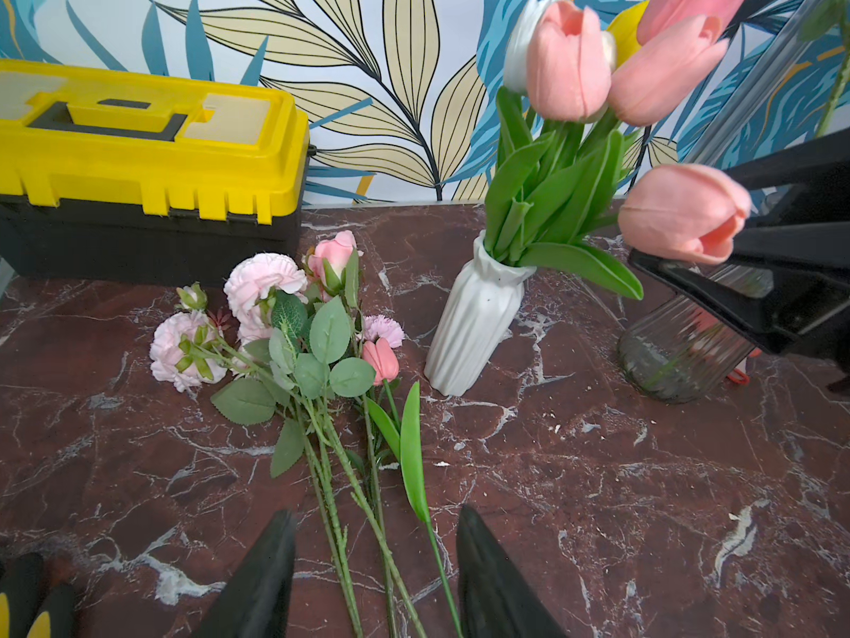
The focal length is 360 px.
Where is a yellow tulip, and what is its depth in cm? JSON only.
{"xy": [623, 27], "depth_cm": 18.7}
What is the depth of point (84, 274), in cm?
43.8
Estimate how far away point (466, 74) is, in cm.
53.2
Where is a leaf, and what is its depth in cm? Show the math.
Position in the image: (244, 402)
Edge pixels: (230, 382), (259, 422)
Span in pixels = sqrt((259 - 230)**2 + (422 - 382)**2) = 49 px
Actual span ~ 4.9 cm
Depth = focal length * actual span / span in pixels = 360 * 4.9 / 49 = 36.0 cm
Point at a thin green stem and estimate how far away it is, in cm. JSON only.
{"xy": [432, 535], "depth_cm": 31.5}
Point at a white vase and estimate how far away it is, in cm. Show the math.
Position in the image: (485, 297)
Edge pixels: (446, 304), (504, 333)
Span in pixels = sqrt((504 - 446)**2 + (333 - 304)**2) = 65 px
Actual span ~ 5.7 cm
Depth = focal length * actual span / span in pixels = 360 * 5.7 / 65 = 31.6 cm
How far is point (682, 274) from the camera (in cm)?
17.7
